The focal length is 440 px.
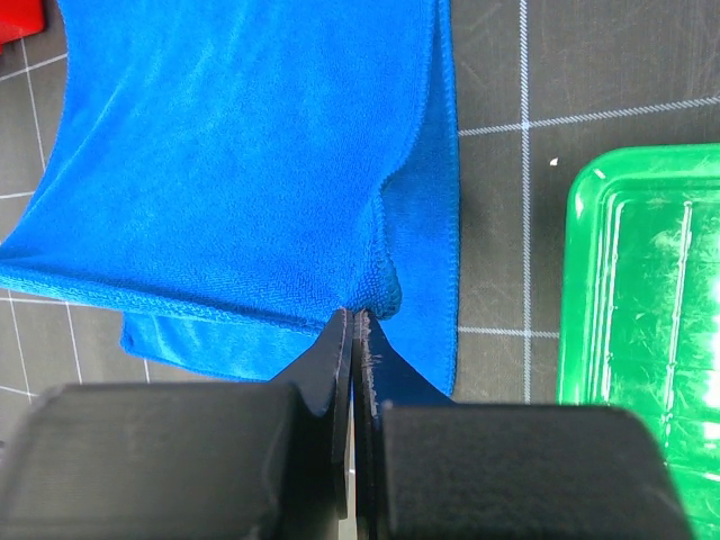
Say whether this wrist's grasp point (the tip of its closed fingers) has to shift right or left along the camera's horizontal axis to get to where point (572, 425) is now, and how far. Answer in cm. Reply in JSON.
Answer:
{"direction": "right", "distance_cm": 1.8}

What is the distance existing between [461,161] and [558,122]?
50 mm

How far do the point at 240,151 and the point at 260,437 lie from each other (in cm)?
26.5

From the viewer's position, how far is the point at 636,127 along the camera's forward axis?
200 millimetres

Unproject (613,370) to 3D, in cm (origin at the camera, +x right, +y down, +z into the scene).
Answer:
(12.6, 5.1, 21.9)

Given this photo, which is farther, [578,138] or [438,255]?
[438,255]

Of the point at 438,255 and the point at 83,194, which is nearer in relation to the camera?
the point at 438,255

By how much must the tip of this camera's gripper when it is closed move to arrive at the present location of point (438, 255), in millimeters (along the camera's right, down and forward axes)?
(46, -26, 100)

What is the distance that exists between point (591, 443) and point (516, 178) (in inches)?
8.40

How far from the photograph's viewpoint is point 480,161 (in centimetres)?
23.3

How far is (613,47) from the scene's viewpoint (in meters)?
0.199

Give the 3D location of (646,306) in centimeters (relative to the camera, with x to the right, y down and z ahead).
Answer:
(13.6, 1.8, 20.8)

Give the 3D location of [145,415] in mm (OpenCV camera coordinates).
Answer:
(-16, 11, 33)

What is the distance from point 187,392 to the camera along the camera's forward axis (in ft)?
0.112

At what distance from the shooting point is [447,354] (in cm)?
25.6

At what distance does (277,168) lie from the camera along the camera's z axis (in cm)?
26.1

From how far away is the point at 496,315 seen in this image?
0.797 ft

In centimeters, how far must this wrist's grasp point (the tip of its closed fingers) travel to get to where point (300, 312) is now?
3.7

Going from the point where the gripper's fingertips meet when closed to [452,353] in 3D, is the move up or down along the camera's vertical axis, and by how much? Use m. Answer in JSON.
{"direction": "down", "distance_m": 0.031}

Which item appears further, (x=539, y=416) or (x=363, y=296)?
(x=363, y=296)

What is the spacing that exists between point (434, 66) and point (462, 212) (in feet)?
0.256

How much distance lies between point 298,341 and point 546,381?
0.516 feet

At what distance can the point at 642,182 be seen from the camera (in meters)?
0.154

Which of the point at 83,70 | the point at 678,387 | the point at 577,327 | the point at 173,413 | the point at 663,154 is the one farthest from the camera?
the point at 83,70

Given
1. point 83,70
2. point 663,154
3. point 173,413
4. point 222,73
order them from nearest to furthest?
point 173,413 < point 663,154 < point 222,73 < point 83,70

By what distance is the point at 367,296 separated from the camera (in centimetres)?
15.3

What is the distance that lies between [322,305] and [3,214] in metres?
0.454
